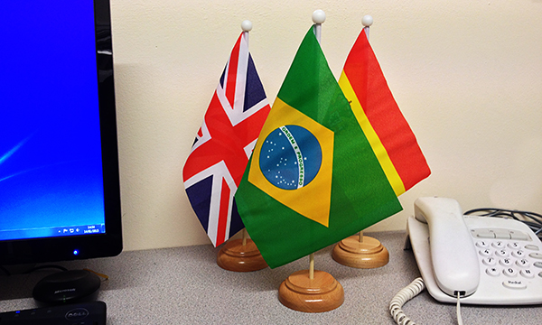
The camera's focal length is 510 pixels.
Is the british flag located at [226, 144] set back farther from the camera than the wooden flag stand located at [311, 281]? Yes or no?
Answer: Yes.
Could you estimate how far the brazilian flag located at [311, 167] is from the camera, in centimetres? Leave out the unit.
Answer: 56.1
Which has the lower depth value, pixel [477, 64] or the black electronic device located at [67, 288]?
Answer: black electronic device located at [67, 288]
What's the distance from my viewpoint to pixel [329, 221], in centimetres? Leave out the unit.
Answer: 56.1
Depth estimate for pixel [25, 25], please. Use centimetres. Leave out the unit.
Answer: 56.3
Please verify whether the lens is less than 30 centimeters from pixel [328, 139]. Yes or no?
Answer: No.
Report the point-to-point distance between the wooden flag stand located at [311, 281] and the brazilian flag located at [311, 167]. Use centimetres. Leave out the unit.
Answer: 13.5
